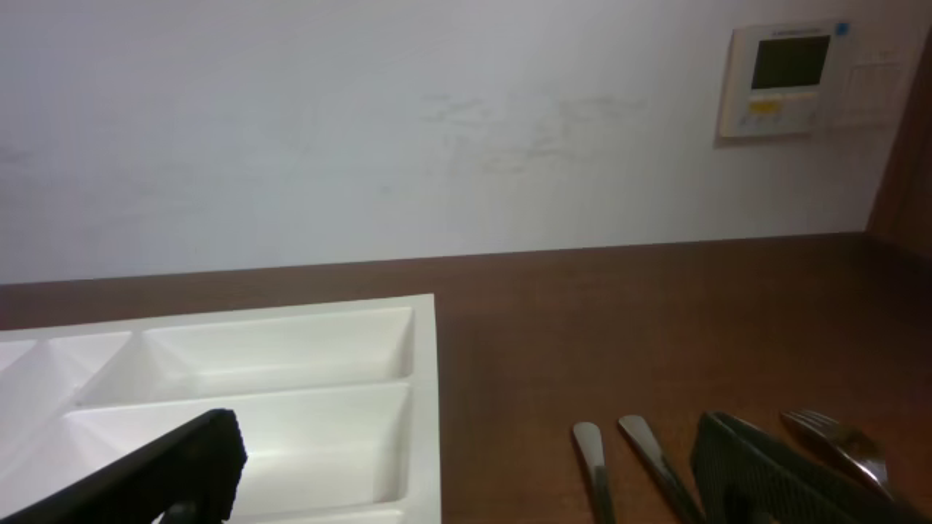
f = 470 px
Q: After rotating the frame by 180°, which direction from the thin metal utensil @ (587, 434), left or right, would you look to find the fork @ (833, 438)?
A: left
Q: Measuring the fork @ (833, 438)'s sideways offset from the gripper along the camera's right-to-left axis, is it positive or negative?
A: negative
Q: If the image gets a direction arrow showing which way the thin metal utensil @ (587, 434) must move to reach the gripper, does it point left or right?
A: left
